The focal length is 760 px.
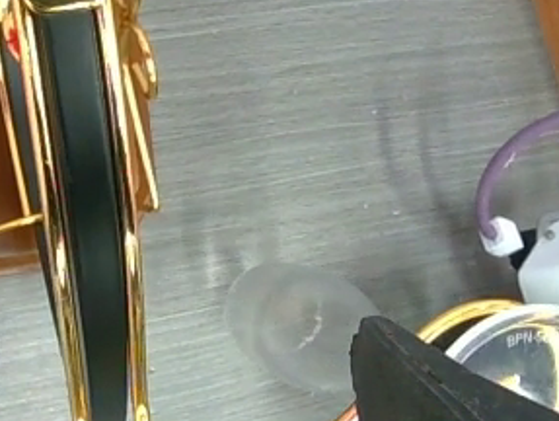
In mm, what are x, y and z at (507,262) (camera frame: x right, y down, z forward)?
(148, 34, 521)

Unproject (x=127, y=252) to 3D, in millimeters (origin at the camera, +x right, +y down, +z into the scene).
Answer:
(-31, 9, 154)

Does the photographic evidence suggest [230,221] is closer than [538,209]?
Yes

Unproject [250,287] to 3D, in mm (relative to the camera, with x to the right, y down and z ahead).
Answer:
(-18, 46, 456)

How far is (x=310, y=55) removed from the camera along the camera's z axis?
46.4 cm

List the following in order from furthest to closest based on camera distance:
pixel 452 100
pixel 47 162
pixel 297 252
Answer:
pixel 452 100
pixel 297 252
pixel 47 162

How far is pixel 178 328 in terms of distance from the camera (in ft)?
1.44

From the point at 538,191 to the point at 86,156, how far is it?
0.44 m

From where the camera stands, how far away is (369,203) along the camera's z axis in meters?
0.48

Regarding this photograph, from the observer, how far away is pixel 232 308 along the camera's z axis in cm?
45.2

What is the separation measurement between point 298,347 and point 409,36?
0.20m

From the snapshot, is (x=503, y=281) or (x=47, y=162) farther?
(x=503, y=281)

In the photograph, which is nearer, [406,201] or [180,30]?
[180,30]

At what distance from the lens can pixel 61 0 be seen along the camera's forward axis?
5.19 inches

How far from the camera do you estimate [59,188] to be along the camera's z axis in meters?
0.14

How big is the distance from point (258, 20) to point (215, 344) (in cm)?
19.1

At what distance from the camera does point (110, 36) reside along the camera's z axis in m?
0.14

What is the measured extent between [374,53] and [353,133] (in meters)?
0.05

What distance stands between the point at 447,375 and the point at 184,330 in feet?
1.13

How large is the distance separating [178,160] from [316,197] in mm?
89

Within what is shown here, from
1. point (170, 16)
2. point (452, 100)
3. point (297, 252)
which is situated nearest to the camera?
point (170, 16)

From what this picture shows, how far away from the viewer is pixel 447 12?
497 millimetres

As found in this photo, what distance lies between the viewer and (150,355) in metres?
0.43
